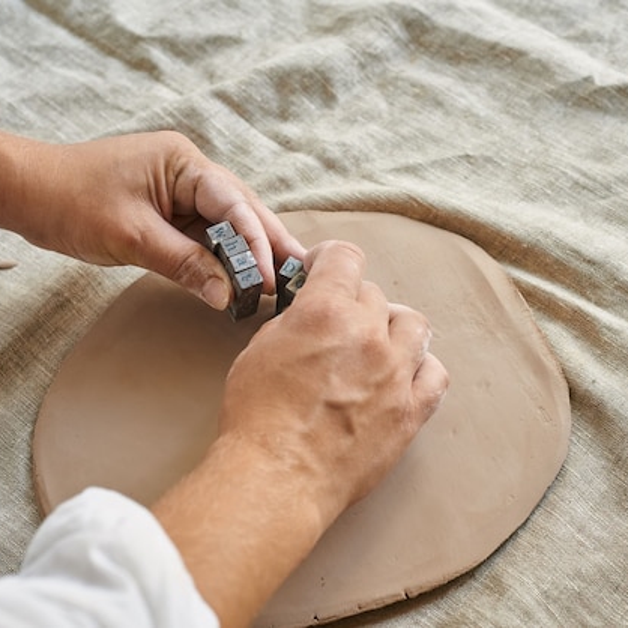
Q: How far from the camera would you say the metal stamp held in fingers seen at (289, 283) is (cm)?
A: 47.8 centimetres.
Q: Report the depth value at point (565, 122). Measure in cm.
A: 58.1 centimetres.
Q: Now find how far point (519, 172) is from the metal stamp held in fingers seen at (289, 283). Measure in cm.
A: 13.4 centimetres.
